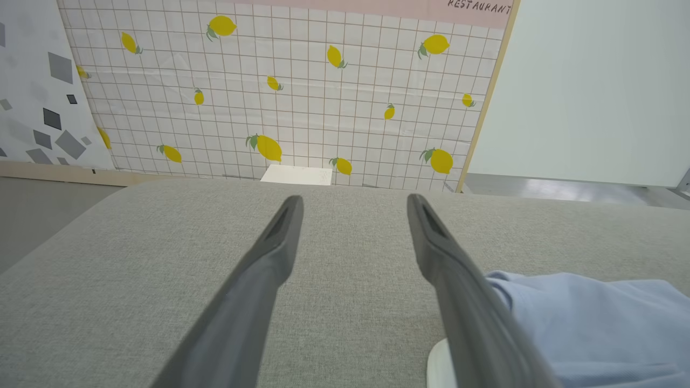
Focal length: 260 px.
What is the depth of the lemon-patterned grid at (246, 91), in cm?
80.5
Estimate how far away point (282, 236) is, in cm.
8.3
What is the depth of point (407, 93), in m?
0.785
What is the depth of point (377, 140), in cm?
86.0
